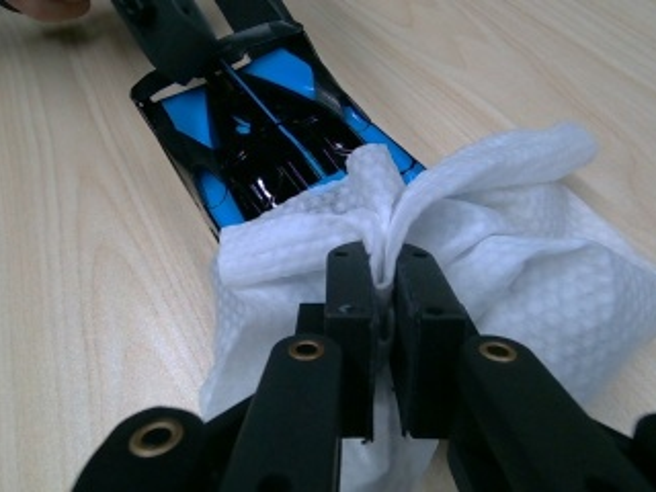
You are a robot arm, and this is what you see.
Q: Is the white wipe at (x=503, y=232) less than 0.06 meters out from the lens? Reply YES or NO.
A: NO
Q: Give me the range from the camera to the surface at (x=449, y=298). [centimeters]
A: 7.4 centimeters
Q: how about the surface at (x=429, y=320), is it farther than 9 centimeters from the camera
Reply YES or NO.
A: NO
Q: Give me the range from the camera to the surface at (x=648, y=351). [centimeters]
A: 12.0 centimeters
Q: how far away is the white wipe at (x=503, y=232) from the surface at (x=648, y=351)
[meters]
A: 0.058 meters
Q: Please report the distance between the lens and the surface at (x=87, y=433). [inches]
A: 4.8 inches
